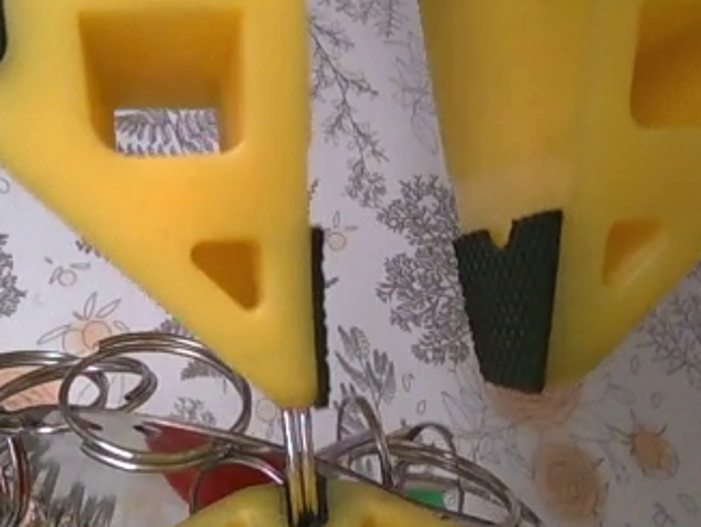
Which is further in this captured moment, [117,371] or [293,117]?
[117,371]

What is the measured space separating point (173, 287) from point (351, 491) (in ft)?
0.123

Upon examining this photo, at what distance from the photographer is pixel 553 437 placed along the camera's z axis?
32.8 centimetres

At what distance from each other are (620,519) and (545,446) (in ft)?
0.121

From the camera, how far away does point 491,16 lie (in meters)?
0.082

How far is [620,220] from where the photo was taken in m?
0.069

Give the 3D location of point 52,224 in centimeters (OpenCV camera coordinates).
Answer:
(-11.2, -1.5, 30.9)

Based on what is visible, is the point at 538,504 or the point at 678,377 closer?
the point at 538,504

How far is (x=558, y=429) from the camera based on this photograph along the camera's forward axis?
33.0 cm

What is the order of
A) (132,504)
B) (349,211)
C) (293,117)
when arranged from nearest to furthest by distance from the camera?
1. (293,117)
2. (132,504)
3. (349,211)

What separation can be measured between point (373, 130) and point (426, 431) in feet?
0.421

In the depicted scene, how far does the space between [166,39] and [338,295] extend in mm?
270

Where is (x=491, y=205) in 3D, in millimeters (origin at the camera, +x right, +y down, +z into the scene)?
(14, -6, 83)

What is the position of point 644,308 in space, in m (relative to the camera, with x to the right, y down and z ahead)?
(0.024, 0.004, 0.072)

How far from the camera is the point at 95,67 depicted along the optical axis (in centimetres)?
6.1

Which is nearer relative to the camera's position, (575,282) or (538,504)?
(575,282)

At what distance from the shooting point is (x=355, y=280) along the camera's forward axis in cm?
33.2

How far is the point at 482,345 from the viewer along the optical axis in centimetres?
8.6

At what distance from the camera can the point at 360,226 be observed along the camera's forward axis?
13.45 inches

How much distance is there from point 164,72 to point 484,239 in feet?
0.119

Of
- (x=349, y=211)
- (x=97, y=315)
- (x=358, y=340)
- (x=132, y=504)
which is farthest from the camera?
(x=349, y=211)

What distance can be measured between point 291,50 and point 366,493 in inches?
1.98

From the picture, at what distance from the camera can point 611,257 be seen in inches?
2.79
